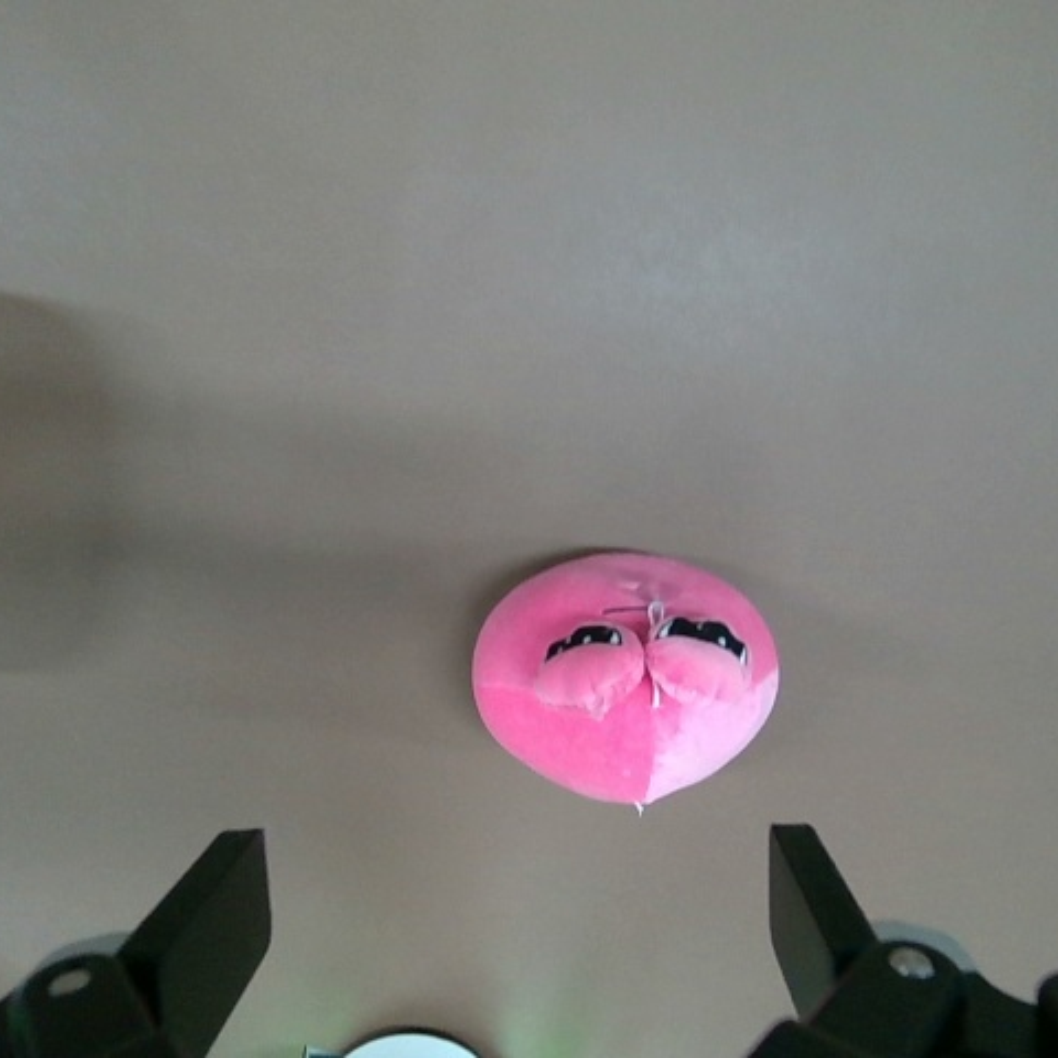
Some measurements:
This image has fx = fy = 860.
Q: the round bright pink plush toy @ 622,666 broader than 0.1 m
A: yes
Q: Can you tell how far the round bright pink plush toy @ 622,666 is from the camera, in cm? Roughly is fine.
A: approx. 42 cm
